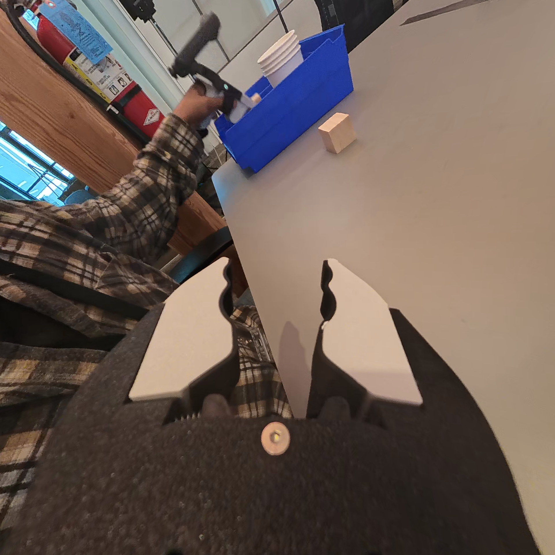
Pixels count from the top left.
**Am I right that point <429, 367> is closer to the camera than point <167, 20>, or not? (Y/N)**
Y

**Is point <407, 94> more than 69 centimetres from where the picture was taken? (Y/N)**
N

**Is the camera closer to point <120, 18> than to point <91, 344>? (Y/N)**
N

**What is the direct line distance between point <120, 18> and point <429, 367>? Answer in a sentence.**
The Euclidean distance from point <120, 18> to point <429, 367> measures 523.5 centimetres.

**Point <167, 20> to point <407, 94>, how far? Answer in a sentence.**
The actual distance between point <167, 20> and point <407, 94> is close to 510.6 centimetres.

